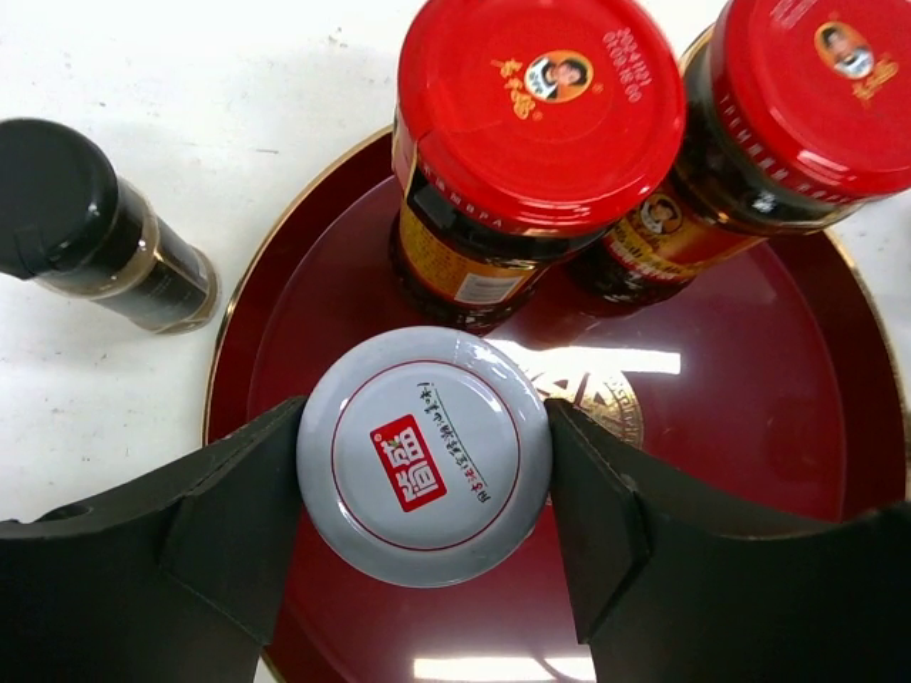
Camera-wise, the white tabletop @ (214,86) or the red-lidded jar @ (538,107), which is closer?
the red-lidded jar

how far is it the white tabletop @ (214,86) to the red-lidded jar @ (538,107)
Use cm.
19.9 cm

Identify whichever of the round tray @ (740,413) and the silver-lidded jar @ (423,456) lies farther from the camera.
the round tray

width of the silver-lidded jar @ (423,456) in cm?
5.8 cm

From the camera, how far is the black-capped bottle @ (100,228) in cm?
14.3 cm

